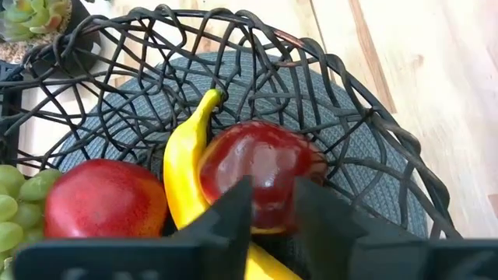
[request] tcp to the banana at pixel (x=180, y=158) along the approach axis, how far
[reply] around 5.4 cm
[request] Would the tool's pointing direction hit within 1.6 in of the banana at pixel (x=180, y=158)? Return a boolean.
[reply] false
